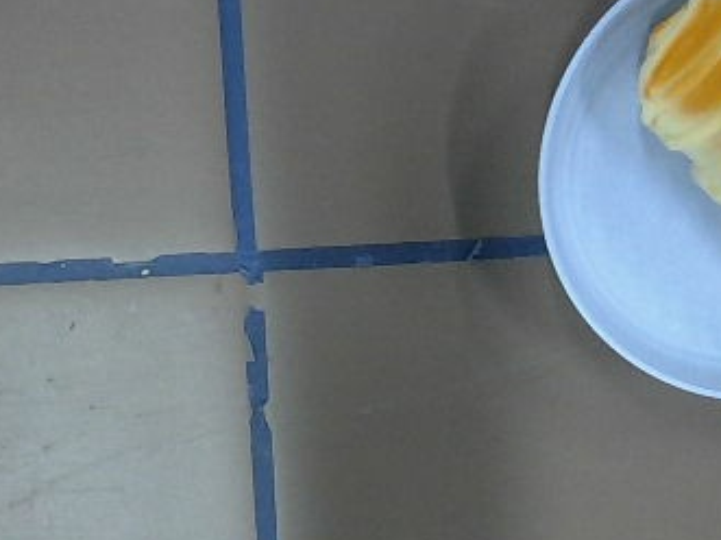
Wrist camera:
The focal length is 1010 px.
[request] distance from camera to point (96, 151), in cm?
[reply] 45.4 cm or so.
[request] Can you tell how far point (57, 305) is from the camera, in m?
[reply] I'd estimate 0.458 m.
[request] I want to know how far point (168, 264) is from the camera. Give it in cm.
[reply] It's roughly 46.1 cm from the lens.
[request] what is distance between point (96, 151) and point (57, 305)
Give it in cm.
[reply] Straight line: 7.3 cm.
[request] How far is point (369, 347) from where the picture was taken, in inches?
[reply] Looks like 18.7 in.
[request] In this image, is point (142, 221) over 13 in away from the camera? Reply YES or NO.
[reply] YES
